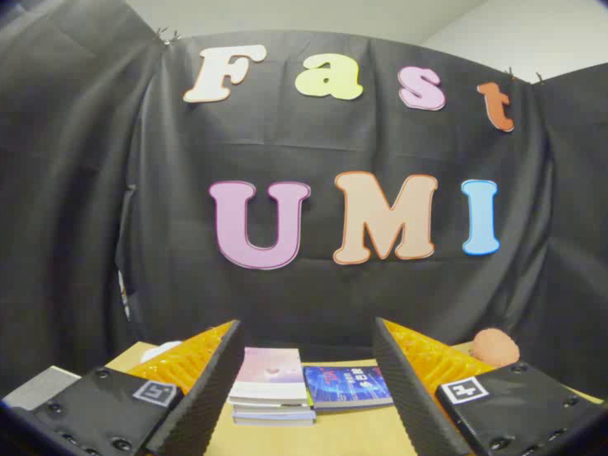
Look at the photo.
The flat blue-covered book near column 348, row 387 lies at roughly 52 centimetres from the camera.
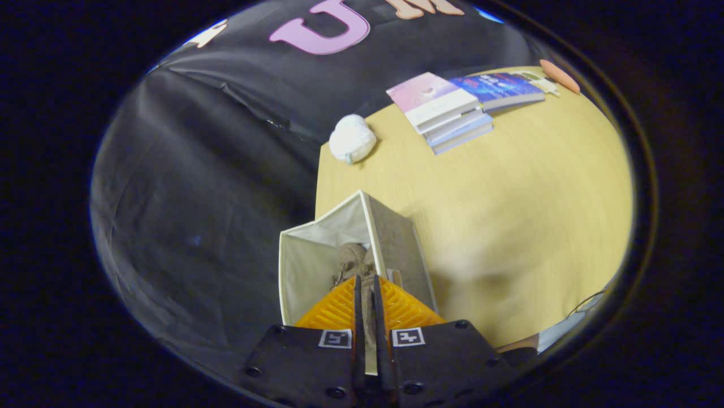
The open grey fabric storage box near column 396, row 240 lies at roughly 25 centimetres from the camera.
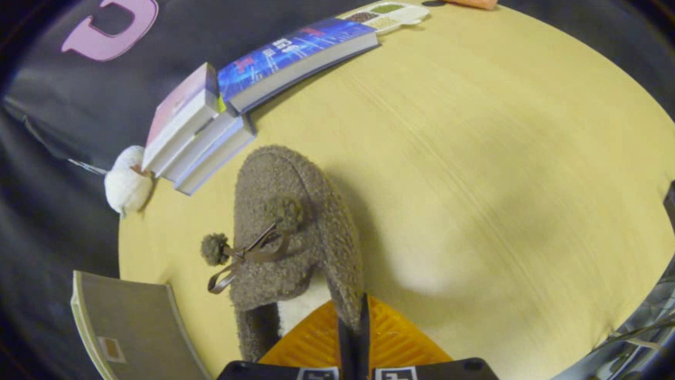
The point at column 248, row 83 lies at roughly 36 centimetres from the camera.
